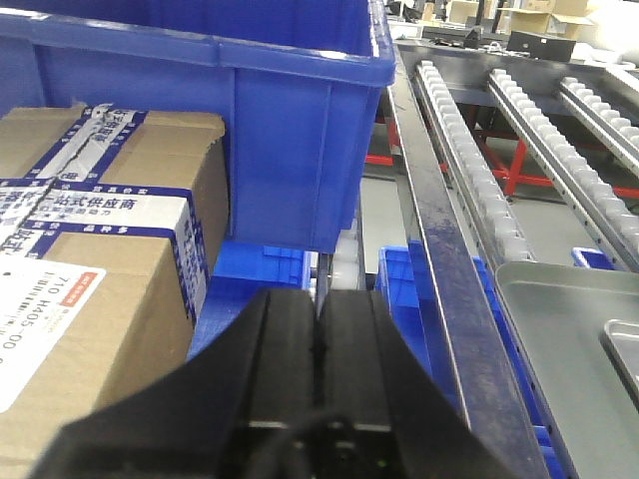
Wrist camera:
the surface at x=402, y=180 range from camera: 567 millimetres
the surface at x=425, y=144 range from camera: 621 millimetres
the surface at x=117, y=178 range from camera: 296 millimetres
the surface at x=512, y=221 range from camera: 507 millimetres
the surface at x=159, y=63 range from camera: 307 millimetres
the surface at x=442, y=145 range from camera: 732 millimetres
